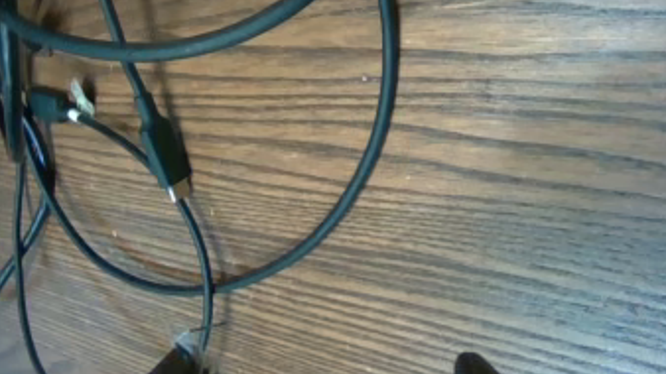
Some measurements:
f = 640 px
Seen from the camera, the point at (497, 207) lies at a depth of 17 cm.
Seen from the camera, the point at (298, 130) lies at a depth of 20 cm.
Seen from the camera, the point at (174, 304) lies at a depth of 27 cm.
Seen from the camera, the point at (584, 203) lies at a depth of 16 cm.
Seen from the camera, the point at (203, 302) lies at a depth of 26 cm.
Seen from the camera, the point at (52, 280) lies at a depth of 32 cm.
